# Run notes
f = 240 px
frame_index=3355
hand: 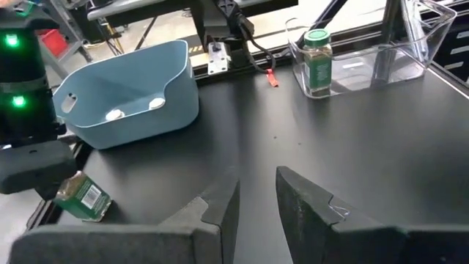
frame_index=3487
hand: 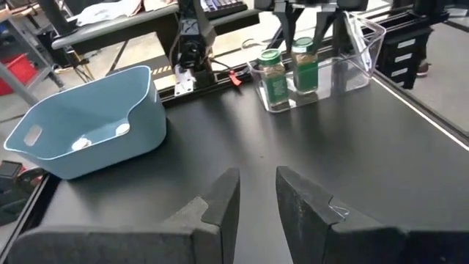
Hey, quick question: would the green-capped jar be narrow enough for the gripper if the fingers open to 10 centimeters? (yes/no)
Yes.
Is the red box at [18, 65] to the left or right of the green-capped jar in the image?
left
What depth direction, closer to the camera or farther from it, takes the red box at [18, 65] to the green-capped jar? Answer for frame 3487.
closer
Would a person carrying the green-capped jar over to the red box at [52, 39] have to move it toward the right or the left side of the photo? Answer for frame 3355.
left
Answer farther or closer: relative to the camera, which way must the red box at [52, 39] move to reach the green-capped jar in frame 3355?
closer
